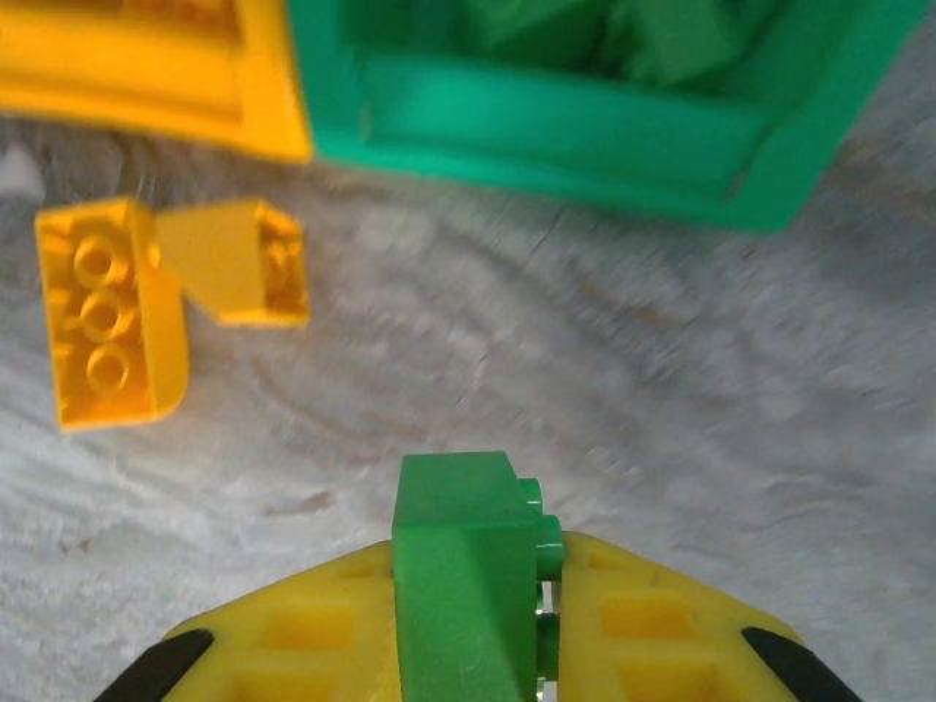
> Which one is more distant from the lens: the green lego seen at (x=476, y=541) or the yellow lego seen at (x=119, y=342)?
The yellow lego is farther.
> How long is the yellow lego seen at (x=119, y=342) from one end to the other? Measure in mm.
I'd put the yellow lego seen at (x=119, y=342) at 64 millimeters.
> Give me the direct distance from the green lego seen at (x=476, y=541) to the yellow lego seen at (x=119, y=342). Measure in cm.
Looks like 14.3 centimeters.
